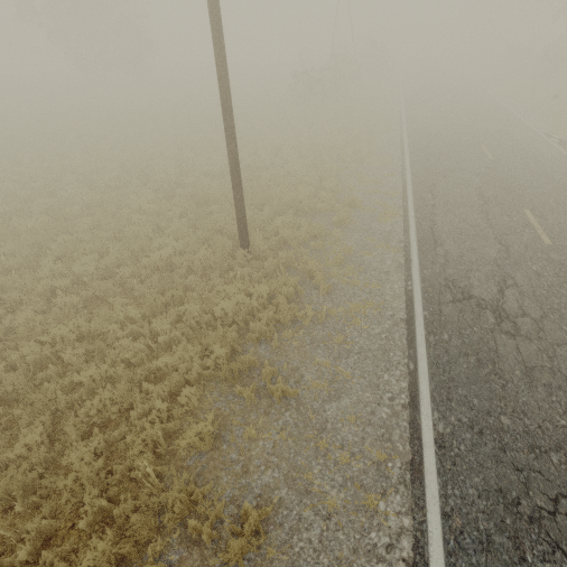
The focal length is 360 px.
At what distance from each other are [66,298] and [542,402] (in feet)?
32.3

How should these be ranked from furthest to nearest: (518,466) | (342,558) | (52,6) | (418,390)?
(52,6), (418,390), (518,466), (342,558)

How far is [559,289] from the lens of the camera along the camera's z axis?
827 cm

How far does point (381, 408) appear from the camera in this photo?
21.1 ft

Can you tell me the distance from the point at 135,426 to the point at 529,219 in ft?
39.7

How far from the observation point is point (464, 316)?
307 inches

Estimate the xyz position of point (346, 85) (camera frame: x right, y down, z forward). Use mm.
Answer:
(5553, -17297, 29728)

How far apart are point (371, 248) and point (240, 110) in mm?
19769

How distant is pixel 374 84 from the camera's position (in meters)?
33.8

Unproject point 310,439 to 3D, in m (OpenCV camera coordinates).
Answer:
(0.46, 2.51, 6.05)

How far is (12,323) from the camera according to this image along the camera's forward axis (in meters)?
8.31

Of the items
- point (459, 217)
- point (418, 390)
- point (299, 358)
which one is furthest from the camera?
point (459, 217)

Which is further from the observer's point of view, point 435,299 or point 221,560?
point 435,299

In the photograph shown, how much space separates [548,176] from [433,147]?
17.4 feet

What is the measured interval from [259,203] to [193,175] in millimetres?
4134

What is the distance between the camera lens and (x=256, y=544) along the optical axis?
469 cm

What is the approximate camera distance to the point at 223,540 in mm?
5050

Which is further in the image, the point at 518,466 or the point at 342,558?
the point at 518,466

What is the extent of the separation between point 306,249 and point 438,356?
16.2 feet

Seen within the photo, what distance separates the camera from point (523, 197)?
12193mm

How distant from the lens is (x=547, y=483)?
5.14 meters

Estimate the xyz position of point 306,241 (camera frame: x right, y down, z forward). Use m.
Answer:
(0.71, -1.31, 10.76)
